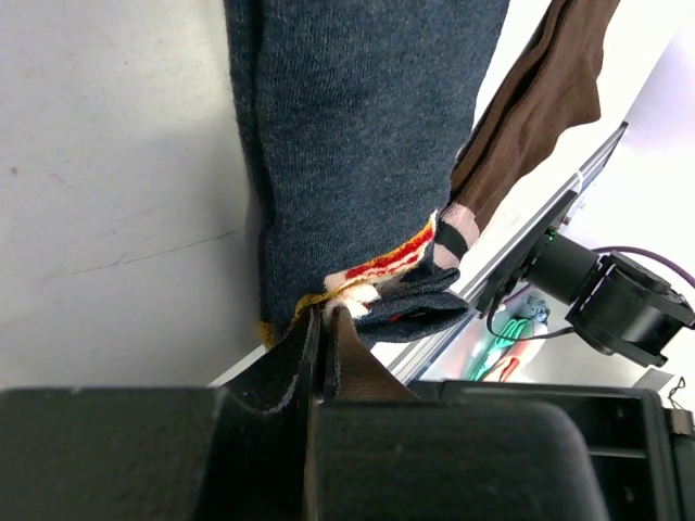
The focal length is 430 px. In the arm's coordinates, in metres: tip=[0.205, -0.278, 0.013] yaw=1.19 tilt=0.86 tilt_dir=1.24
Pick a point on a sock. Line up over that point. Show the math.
Sock: pixel (355, 92)
Where the gripper would land: (313, 302)
Error right in the picture ≈ 0.010 m
Error up in the picture ≈ 0.078 m
Picture right, in the arm's axes = (cos(yaw), sin(yaw)) = (cos(1.19), sin(1.19)) = (0.372, 0.928)
Picture up, in the arm's axes = (-sin(yaw), cos(yaw)) = (-0.928, 0.372)
Move = error right × picture right + error up × picture up = 0.010 × (0.372, 0.928) + 0.078 × (-0.928, 0.372) = (-0.069, 0.038) m
Target = tip + move = (0.205, -0.278) + (-0.069, 0.038) = (0.136, -0.240) m
Distance to move = √((-0.069)² + 0.038²) = 0.079 m
Lined up to begin with (within 0.02 m)? 0.079 ≥ 0.02, so no
